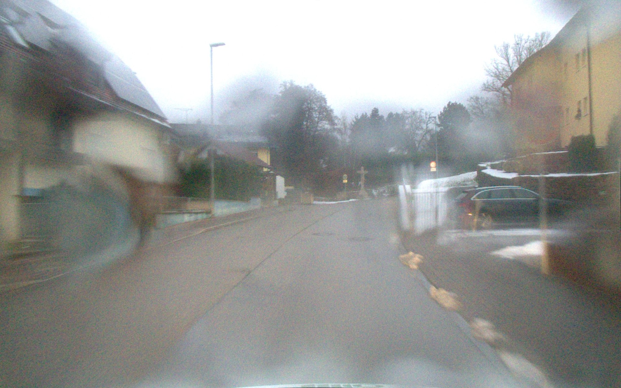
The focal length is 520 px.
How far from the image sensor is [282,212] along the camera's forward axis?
3075 cm

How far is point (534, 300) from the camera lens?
23.1 feet

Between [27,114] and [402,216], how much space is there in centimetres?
1673

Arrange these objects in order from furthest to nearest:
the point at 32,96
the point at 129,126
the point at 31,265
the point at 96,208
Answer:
the point at 129,126 > the point at 96,208 > the point at 32,96 > the point at 31,265

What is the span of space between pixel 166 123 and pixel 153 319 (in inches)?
795

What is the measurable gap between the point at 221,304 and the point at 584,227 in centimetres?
1270

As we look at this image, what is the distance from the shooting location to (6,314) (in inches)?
252

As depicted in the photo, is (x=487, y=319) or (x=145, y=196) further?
(x=145, y=196)

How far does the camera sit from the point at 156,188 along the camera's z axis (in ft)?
80.9

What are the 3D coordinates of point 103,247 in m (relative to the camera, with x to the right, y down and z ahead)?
(-5.66, 1.43, 13.92)

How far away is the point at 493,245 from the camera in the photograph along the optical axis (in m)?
13.1

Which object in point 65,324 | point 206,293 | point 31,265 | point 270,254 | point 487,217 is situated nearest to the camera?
point 65,324

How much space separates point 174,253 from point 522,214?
40.0 feet

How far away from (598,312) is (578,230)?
379 inches

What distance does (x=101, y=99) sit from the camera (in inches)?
626

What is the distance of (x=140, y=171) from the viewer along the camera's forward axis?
2309 centimetres

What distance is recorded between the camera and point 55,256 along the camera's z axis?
11719mm

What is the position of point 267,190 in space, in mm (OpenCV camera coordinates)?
(-3403, -30, 37067)

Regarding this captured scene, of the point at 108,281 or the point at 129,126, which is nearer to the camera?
the point at 108,281

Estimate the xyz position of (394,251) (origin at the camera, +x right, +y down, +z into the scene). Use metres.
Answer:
(1.94, 1.41, 12.87)

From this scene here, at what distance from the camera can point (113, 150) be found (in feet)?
67.6

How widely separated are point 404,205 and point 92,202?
14.9 m

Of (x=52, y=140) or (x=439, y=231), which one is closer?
(x=52, y=140)
